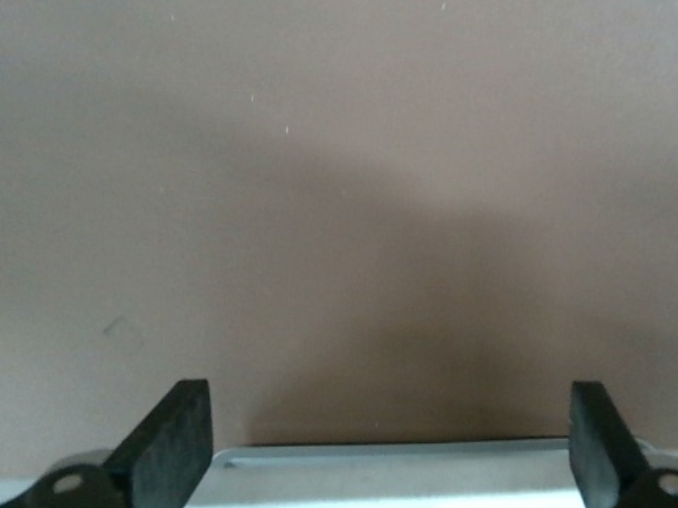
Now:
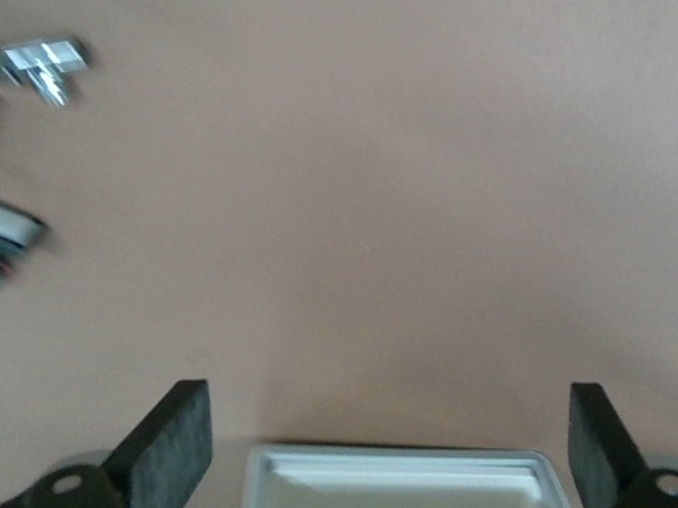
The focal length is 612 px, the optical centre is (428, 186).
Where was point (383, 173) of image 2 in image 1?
[284, 8]
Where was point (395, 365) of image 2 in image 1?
[382, 313]
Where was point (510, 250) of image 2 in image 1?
[508, 101]
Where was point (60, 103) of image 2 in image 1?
out of view
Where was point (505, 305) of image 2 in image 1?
[525, 196]
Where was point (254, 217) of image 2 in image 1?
[129, 108]
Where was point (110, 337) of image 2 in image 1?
[4, 309]
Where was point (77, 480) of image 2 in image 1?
on the gripper
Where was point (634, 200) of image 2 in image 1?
out of view
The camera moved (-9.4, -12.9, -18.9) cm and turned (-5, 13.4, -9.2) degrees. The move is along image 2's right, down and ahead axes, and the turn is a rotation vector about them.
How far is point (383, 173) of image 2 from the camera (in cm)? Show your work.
In image 1: (284, 8)
Lens distortion: small
Without the rotation = (284, 8) rotated by (5, -13.4, 9.2) degrees = (154, -105)
Parallax in y = -105 - 173 = -278 px
Pixels from centre = -105 - 186 = -291 px
Depth = (focal length × move down - pixels from centre × move ahead) / parallax = (612 × (-12.9) - (-291) × (-18.9)) / (-278) = (-7894.8 - 5499.9) / (-278) = -13394.7 / (-278) = 48.2 cm
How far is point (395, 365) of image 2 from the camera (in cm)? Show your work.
In image 1: (382, 313)
Lens distortion: small
Without the rotation = (382, 313) rotated by (5, -13.4, 9.2) degrees = (218, 242)
Parallax in x = 218 - 395 = -177 px
Pixels from centre = 218 - 428 = -210 px
Depth = (focal length × move right - pixels from centre × move ahead) / parallax = (612 × (-9.4) - (-210) × (-18.9)) / (-177) = (-5752.8 - 3969) / (-177) = -9721.8 / (-177) = 54.9 cm
